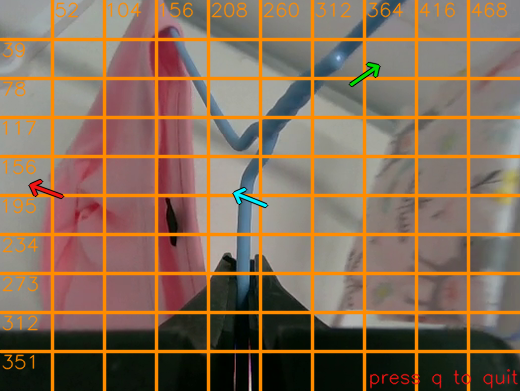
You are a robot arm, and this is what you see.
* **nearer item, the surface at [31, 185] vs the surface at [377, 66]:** the surface at [31, 185]
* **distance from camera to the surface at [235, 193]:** 54.2 centimeters
